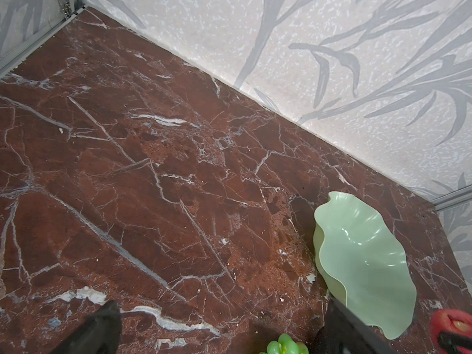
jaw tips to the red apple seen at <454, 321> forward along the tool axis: 10.3 cm
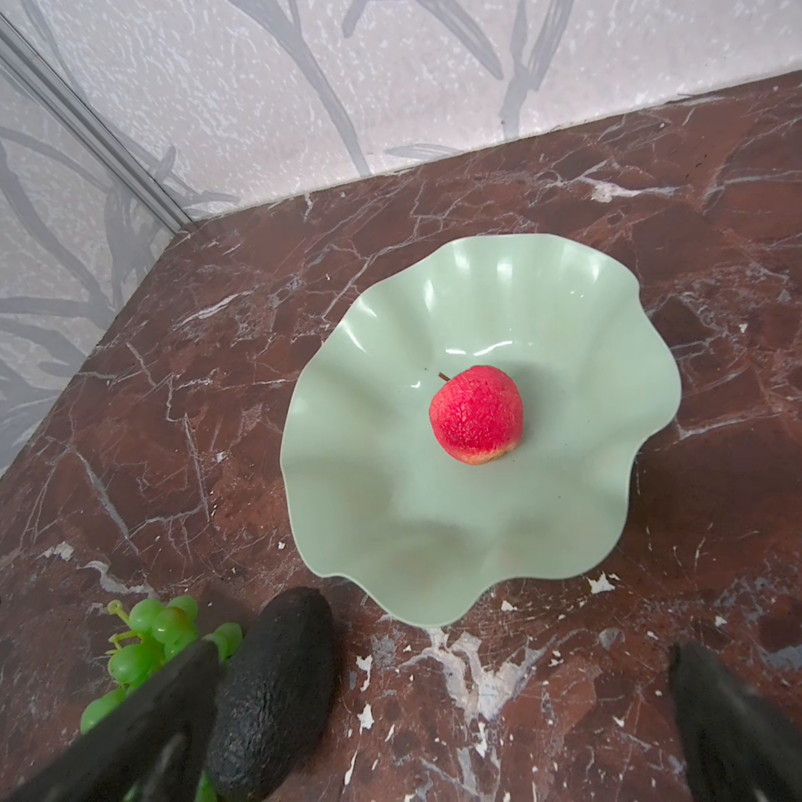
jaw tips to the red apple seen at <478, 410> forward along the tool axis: 16.0 cm
